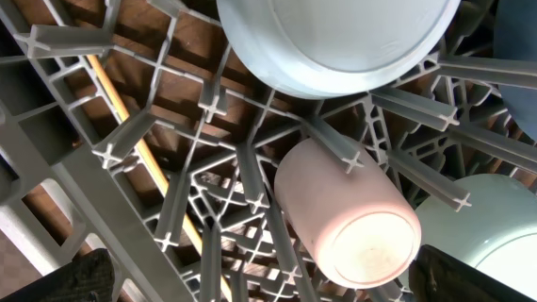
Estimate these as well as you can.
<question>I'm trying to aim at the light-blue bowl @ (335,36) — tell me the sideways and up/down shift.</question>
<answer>Slide 33 mm right and 66 mm up.</answer>
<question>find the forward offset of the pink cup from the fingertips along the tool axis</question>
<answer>Approximately 54 mm.</answer>
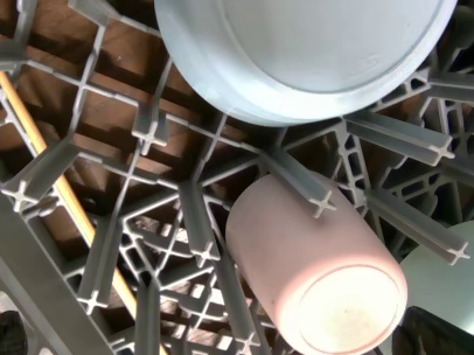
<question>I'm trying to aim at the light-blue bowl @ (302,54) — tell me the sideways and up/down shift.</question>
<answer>Slide 34 mm right and 64 mm up.</answer>
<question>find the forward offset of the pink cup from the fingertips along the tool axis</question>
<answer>Approximately 53 mm.</answer>
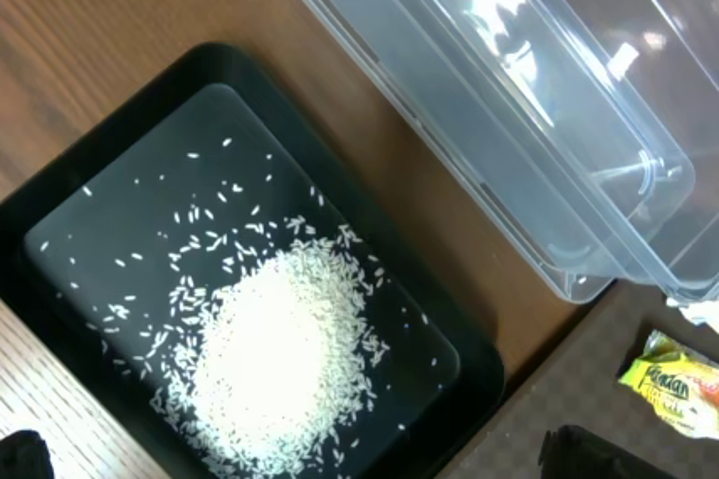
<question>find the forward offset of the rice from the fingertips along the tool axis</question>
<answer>Approximately 213 mm.</answer>
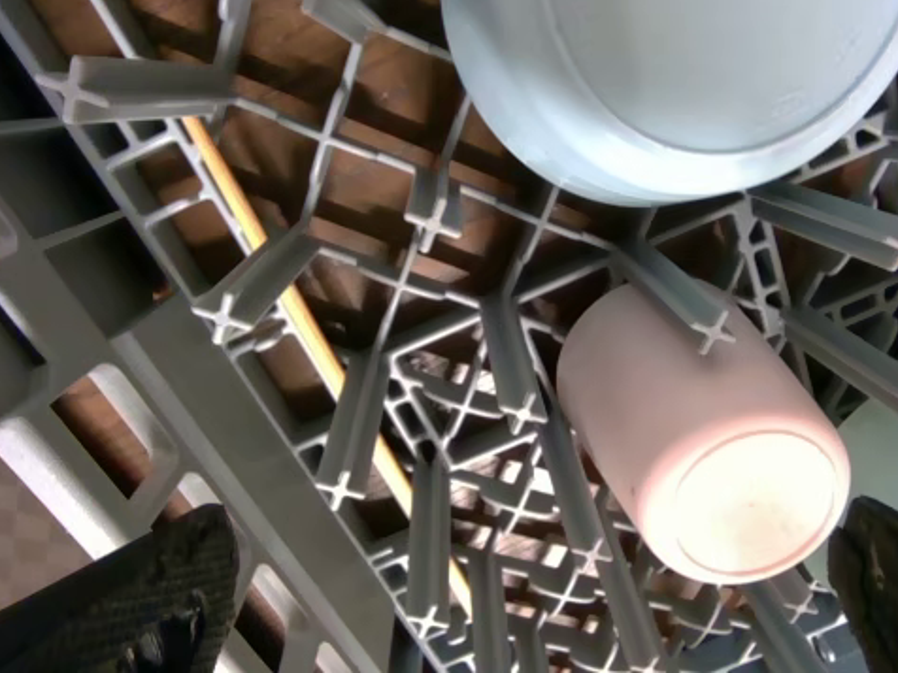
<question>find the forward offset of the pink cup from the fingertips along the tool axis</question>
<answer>Approximately 52 mm.</answer>
